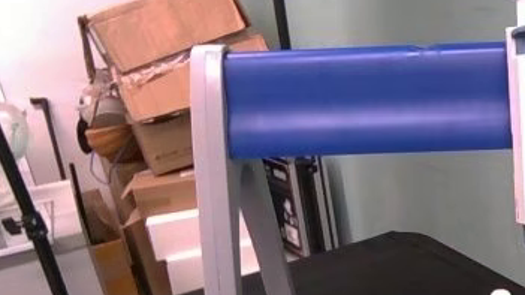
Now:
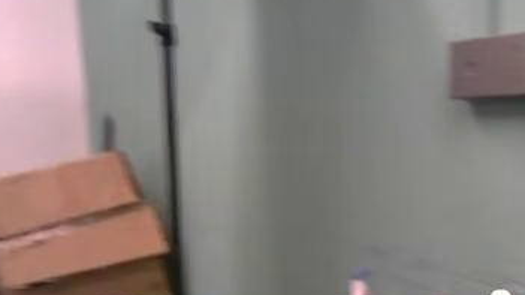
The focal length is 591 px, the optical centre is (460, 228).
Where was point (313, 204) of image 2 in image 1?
[432, 4]
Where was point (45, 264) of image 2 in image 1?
[168, 96]
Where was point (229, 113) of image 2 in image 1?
out of view
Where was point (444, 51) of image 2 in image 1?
out of view
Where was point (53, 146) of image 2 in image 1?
out of view
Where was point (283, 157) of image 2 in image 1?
out of view
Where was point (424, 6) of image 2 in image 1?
out of view
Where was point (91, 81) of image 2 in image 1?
out of view
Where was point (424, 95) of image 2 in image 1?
out of view
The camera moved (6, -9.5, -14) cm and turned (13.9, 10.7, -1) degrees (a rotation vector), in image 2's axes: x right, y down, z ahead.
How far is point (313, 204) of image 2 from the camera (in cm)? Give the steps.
Same point in image 1: (432, 4)
Lens distortion: small
Without the rotation = (432, 4) rotated by (-13.9, -10.7, 1) degrees = (326, 152)
Parallax in y = 152 - 204 = -52 px
Pixels from centre = 152 - 228 = -76 px
Depth = (focal length * move down - pixels from centre * move ahead) / parallax = (591 * (-9.5) - (-76) * (-14)) / (-52) = (-5614.5 - 1064) / (-52) = -6678.5 / (-52) = 128.4 cm
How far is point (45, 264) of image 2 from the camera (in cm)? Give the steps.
Same point in image 1: (168, 96)
Lens distortion: too large to triangulate
Depth: about 150.4 cm
